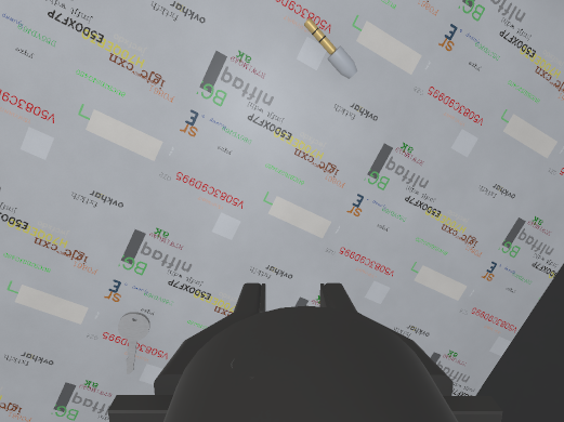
If you stretched a string from the key at (133, 333) straight to the plug at (336, 55), how long would it be? In cm, please. -> Roughly 27.8 centimetres
If you stretched a string from the surface at (314, 183) straight to the surface at (563, 328), how long would it be? In cm, please. -> Roughly 150.0 centimetres
If you stretched a string from the surface at (21, 365) straight to the surface at (494, 253), how long would it be? In cm, please. -> Roughly 43.0 centimetres
If you stretched a string from the surface at (349, 222) straight to the surface at (22, 328), how long would it be? In cm, please. -> Roughly 28.5 centimetres
How far away from the viewer does the key at (133, 333) sit? In cm, please. -> Roughly 28.8 centimetres
Report the depth value at the surface at (349, 222). In cm, please. -> Roughly 29.3 centimetres
depth of the surface at (22, 328)
In cm, please. -> Roughly 27.5 centimetres
